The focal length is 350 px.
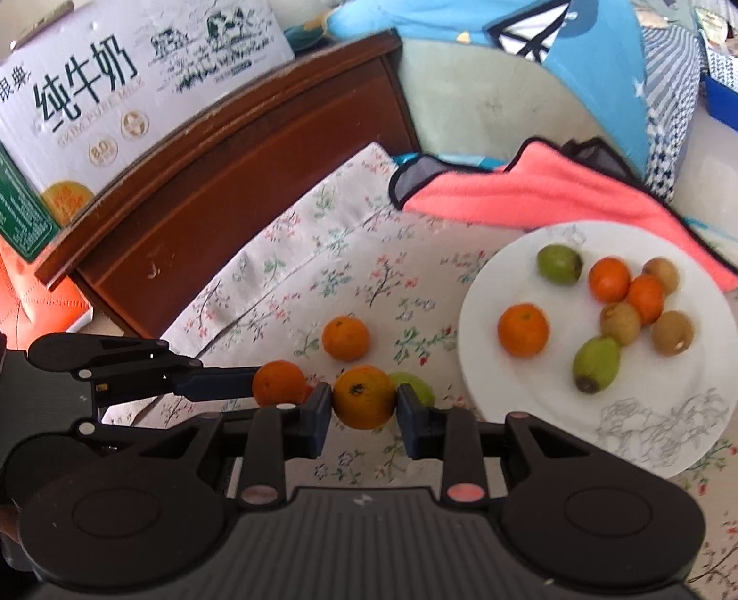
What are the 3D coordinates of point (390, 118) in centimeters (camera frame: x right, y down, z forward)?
(3.0, -24.3, 42.5)

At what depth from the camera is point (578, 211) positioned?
254 millimetres

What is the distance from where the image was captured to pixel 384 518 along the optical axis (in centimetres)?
5.0

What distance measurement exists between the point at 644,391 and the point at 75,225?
455 millimetres

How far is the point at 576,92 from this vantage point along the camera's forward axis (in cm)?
24.6

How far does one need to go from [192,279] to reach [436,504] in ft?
1.175

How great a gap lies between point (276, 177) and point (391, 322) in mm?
217

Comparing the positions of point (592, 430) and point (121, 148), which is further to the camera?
point (121, 148)

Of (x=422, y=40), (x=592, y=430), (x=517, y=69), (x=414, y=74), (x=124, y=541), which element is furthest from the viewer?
(x=414, y=74)

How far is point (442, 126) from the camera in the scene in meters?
0.424

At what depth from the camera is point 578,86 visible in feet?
0.786

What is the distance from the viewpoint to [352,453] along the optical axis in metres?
0.202

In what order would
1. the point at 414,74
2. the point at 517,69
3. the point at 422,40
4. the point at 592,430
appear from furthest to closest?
the point at 414,74
the point at 422,40
the point at 517,69
the point at 592,430

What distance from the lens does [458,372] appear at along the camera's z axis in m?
0.213

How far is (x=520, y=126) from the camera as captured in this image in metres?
0.332

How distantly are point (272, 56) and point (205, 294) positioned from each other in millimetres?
301

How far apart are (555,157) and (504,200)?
64mm

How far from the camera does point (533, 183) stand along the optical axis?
27.0cm

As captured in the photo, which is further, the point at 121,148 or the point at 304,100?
the point at 304,100

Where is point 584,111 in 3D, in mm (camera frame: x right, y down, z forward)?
(208, -183, 255)

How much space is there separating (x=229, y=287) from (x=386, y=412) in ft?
0.837

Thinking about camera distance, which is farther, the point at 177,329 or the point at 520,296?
the point at 177,329

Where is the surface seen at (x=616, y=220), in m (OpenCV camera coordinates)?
(0.208, -0.067, 0.236)
